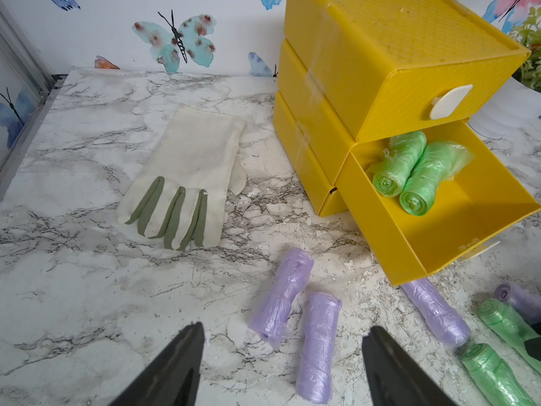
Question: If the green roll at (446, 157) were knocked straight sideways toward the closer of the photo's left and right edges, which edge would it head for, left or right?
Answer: Right.

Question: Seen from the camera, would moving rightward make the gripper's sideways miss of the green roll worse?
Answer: No.

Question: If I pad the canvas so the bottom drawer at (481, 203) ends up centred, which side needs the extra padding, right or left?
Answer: Right.

